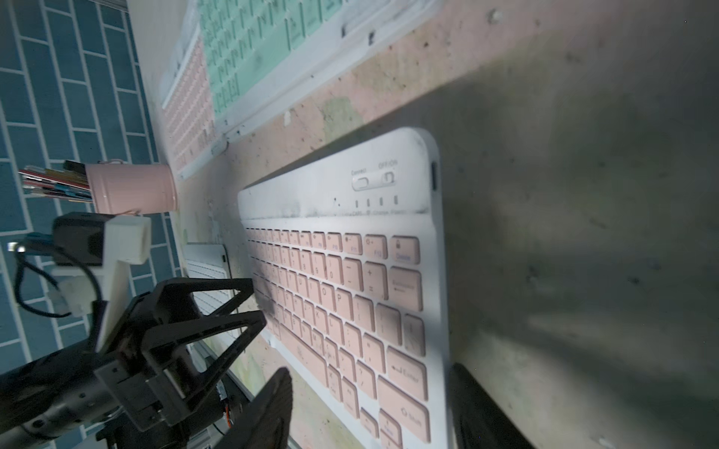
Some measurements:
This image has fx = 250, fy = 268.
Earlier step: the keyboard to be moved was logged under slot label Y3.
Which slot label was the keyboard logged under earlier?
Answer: The keyboard was logged under slot label Y3.
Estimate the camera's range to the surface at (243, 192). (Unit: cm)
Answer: 25.5 centimeters
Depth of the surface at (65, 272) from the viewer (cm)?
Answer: 16.5 centimeters
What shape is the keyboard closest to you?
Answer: It is a flat rectangle with rounded corners.
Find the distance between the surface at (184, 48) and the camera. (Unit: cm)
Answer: 30.6 centimeters
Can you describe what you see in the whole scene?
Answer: A white keyboard with pink keys lies on a worn-looking surface, with my gripper's dark fingers at the bottom edge of the view. Other keyboards, including one with green keys, are nearby, and a pink cup holds pens or pencils. Another robot arm with a black gripper reaches in from the left, in front of a blue tiled wall.
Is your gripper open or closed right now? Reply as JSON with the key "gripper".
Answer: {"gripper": "open"}
